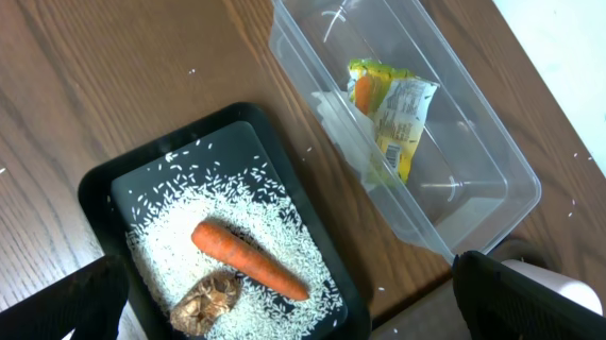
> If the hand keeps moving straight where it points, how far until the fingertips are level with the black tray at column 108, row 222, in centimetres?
19.8 centimetres.
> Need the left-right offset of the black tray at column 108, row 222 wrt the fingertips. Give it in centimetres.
17.8 centimetres to the left.
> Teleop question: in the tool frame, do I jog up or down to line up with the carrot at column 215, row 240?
Down.
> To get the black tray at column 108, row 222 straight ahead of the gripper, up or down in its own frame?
Down.
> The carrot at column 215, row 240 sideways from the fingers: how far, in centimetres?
7.3 centimetres to the left.
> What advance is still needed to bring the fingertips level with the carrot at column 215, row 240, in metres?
0.188 metres.
